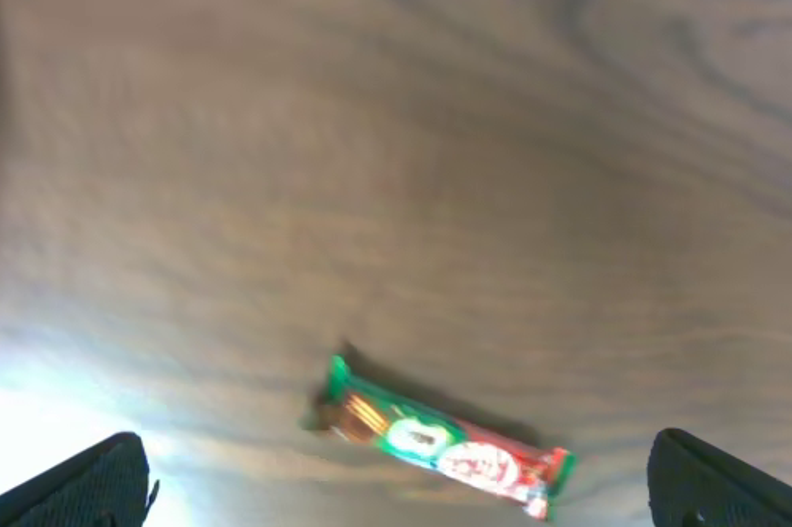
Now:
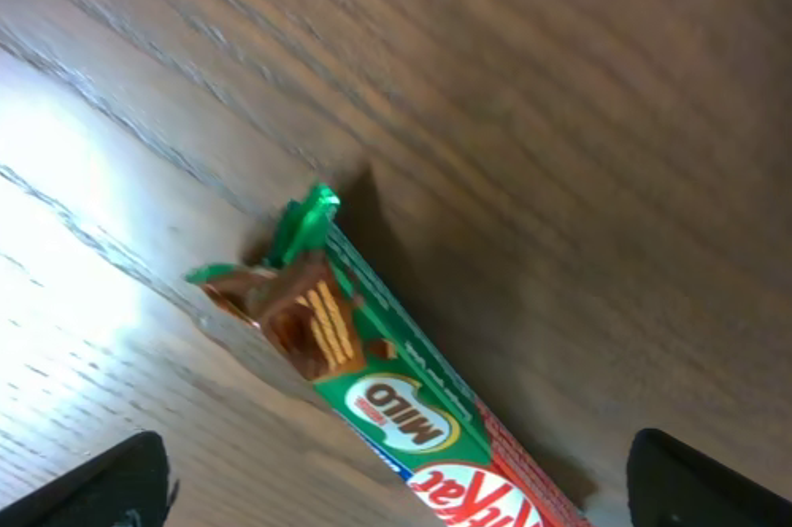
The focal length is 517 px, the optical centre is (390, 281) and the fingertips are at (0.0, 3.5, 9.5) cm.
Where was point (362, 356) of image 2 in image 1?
[387, 419]
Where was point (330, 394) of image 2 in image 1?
[383, 446]
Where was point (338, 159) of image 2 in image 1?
[331, 342]
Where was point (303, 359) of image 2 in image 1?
[364, 437]
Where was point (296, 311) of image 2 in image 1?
[351, 415]
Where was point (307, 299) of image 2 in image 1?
[351, 407]
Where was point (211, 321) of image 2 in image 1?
[311, 447]
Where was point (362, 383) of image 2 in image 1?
[392, 431]
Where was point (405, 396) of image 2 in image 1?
[414, 429]
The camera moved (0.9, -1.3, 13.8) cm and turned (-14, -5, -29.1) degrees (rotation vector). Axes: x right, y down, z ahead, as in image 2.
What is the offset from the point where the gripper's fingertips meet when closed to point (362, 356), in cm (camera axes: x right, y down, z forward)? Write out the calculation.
Match in image 1: (387, 419)
Lens distortion: small
Corrected for the turn = (387, 419) rotated by (14, 5, 29.1) degrees = (396, 288)
Parallax in y = 288 - 356 = -68 px
Pixels from centre = 288 - 281 = 7 px
Depth = (focal length · move down - pixels from centre · move ahead) / parallax = (517 · (-1.3) - 7 · 13.8) / (-68) = (-672.1 - 96.6) / (-68) = -768.7 / (-68) = 11.3 cm
Right of the camera = (x - centre x) · depth / focal length = (362 - 390) · 11.3 / 517 = -0.6 cm
Down from the camera = (y - centre y) · depth / focal length = (356 - 281) · 11.3 / 517 = 1.6 cm
From the fingertips = (right, down, depth) - fingertips = (-0.6, 1.6, 11.3) - (0.0, 3.5, 9.5) = (-0.6, -1.9, 1.8) cm
If I closed now, would that point be between the fingertips? no
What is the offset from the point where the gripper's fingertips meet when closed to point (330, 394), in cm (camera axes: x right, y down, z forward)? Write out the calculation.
Match in image 1: (383, 446)
Lens distortion: small
Corrected for the turn = (383, 446) rotated by (14, 5, 29.1) degrees = (381, 307)
Parallax in y = 307 - 394 = -87 px
Pixels from centre = 307 - 281 = 26 px
Depth = (focal length · move down - pixels from centre · move ahead) / parallax = (517 · (-1.3) - 26 · 13.8) / (-87) = (-672.1 - 358.8) / (-87) = -1030.9 / (-87) = 11.8 cm
Right of the camera = (x - centre x) · depth / focal length = (330 - 390) · 11.8 / 517 = -1.4 cm
Down from the camera = (y - centre y) · depth / focal length = (394 - 281) · 11.8 / 517 = 2.6 cm
From the fingertips = (right, down, depth) - fingertips = (-1.4, 2.6, 11.8) - (0.0, 3.5, 9.5) = (-1.4, -0.9, 2.3) cm
If I closed now, would that point be between the fingertips? no
